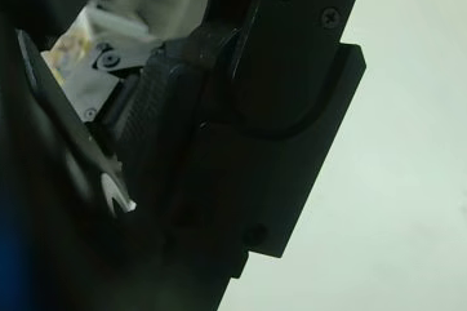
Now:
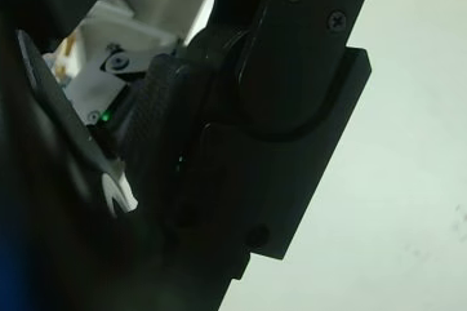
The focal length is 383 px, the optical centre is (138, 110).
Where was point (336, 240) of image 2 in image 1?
[348, 233]
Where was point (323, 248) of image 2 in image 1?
[335, 241]
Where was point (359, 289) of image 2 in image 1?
[370, 277]
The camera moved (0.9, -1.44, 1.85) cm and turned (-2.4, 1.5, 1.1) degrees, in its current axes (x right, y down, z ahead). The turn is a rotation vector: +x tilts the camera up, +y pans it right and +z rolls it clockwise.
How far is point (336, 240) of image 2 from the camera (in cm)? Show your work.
Match in image 1: (348, 233)
Lens distortion: small
Without the rotation = (348, 233) rotated by (2.4, -1.5, -1.1) degrees = (335, 210)
Parallax in y = 210 - 240 = -30 px
Pixels from centre = 210 - 110 = 100 px
Depth = (focal length · move down - pixels from centre · move ahead) / parallax = (383 · (-1.44) - 100 · 1.85) / (-30) = (-551.52 - 185) / (-30) = -736.52 / (-30) = 24.6 cm
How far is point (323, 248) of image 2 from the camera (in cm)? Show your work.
Match in image 1: (335, 241)
Lens distortion: small
Without the rotation = (335, 241) rotated by (2.4, -1.5, -1.1) degrees = (322, 218)
Parallax in y = 218 - 248 = -30 px
Pixels from centre = 218 - 110 = 108 px
Depth = (focal length · move down - pixels from centre · move ahead) / parallax = (383 · (-1.44) - 108 · 1.85) / (-30) = (-551.52 - 199.8) / (-30) = -751.32 / (-30) = 25.0 cm
